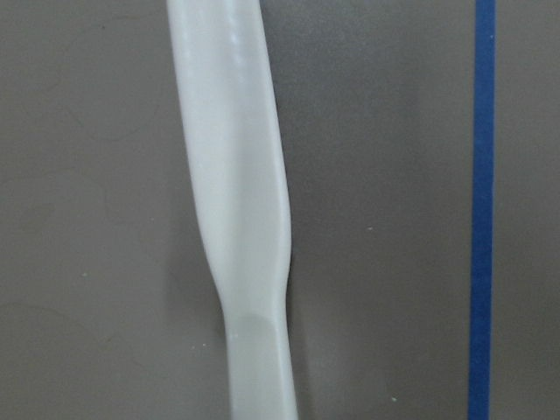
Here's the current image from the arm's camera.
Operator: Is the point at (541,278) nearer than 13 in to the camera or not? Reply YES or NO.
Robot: YES
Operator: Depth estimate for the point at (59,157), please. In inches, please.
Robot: Its depth is about 8.9 in.
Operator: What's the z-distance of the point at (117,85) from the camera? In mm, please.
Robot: I'd estimate 224 mm.
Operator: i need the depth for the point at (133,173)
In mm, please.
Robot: Estimated at 221 mm.
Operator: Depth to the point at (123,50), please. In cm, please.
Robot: Estimated at 22.5 cm.
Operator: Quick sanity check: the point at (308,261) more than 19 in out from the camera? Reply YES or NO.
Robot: NO
